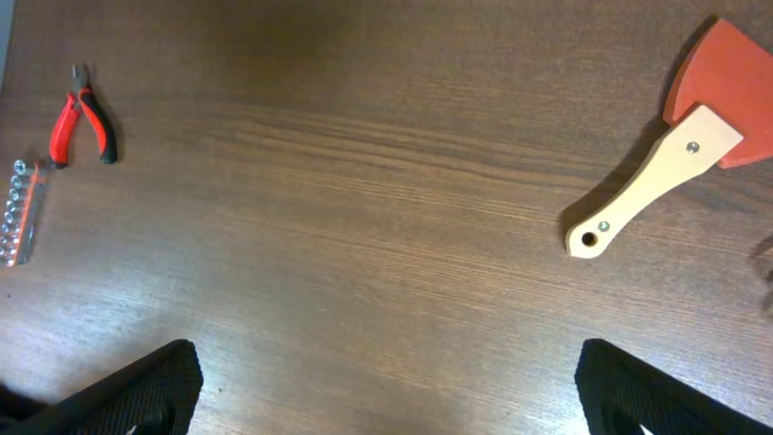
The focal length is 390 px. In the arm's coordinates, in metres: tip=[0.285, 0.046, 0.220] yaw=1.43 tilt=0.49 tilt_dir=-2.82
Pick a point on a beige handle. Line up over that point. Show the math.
Beige handle: pixel (698, 140)
Where the gripper would land: (450, 262)
Error right in the picture: about 0.167 m
Error up in the picture: about 0.089 m
Picture right, in the arm's axes = (cos(yaw), sin(yaw)) = (cos(1.43), sin(1.43)) = (0.140, 0.990)
Picture up, in the arm's axes = (-sin(yaw), cos(yaw)) = (-0.990, 0.140)
Move = error right * picture right + error up * picture up = 0.167 * (0.140, 0.990) + 0.089 * (-0.990, 0.140) = (-0.065, 0.178) m
Goal = tip + move = (0.285, 0.046) + (-0.065, 0.178) = (0.220, 0.224) m
Distance to move = sqrt((-0.065)^2 + 0.178^2) = 0.189 m
Lined up to begin with (within 0.02 m)? 0.189 >= 0.02, so no
